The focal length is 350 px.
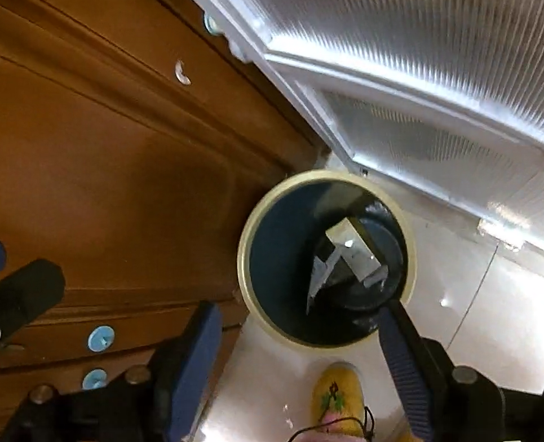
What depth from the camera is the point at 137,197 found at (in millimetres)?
322

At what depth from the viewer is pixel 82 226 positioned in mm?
274

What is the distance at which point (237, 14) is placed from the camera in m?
0.215

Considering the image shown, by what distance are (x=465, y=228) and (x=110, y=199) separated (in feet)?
1.827

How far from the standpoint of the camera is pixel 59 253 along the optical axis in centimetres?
26.1

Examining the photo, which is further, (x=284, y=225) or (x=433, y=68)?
(x=284, y=225)

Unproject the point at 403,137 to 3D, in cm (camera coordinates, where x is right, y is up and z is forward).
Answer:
(13.9, 8.9, 34.2)

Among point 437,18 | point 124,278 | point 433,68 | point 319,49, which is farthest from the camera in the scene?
point 124,278

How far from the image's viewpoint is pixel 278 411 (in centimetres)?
65.5

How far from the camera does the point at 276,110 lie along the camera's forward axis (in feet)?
1.467

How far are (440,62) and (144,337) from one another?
1.386 feet

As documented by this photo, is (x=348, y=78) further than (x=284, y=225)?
No

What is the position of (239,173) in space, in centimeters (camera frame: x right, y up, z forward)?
(-4.3, 6.2, 44.8)

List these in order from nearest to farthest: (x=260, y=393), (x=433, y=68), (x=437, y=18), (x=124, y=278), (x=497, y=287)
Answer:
(x=437, y=18) → (x=433, y=68) → (x=124, y=278) → (x=497, y=287) → (x=260, y=393)

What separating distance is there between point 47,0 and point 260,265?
415mm

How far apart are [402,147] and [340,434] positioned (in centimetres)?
47.4

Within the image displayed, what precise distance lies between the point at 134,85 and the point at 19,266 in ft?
0.581

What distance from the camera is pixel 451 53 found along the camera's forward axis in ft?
0.512

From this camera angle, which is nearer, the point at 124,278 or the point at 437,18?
the point at 437,18

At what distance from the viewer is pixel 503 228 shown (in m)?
0.428

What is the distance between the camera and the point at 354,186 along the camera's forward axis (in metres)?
0.455

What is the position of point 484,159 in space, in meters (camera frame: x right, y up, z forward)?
(0.197, 0.057, 0.274)

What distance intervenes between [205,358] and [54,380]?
0.297 metres
